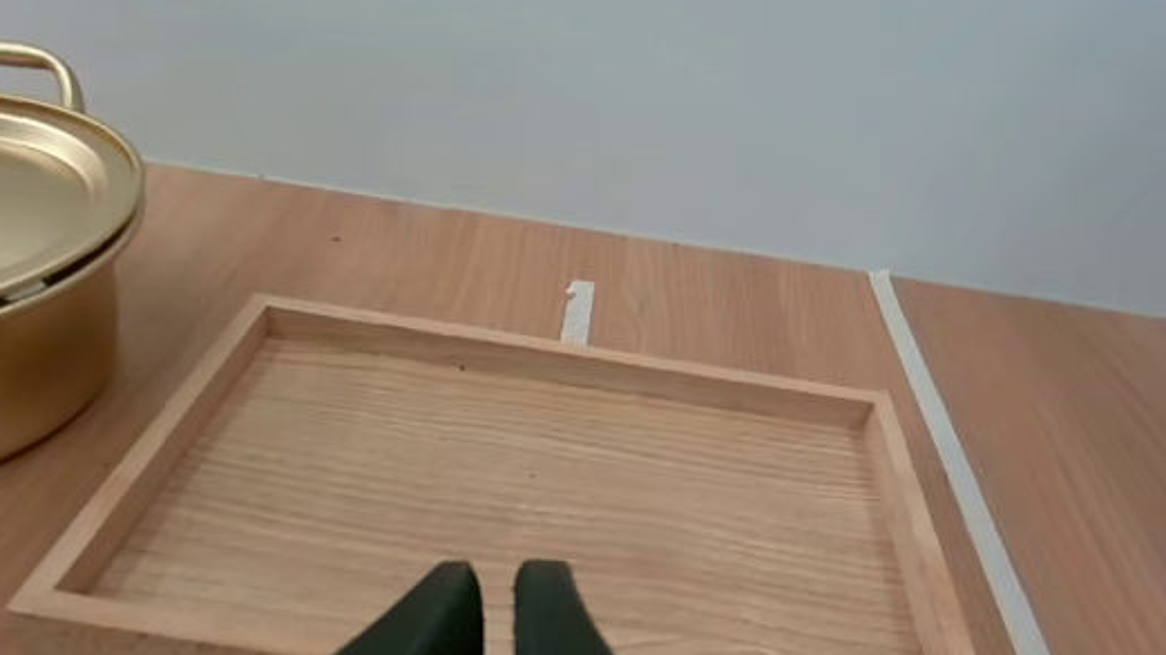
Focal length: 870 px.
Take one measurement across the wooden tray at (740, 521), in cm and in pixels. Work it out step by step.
True span ≈ 25.9 cm
Edges: (110, 476), (958, 608)
Apparent span = √((958 - 110)² + (608 - 476)²) = 858 px
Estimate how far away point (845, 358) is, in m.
0.41
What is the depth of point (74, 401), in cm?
30.4
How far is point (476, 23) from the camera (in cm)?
42.7
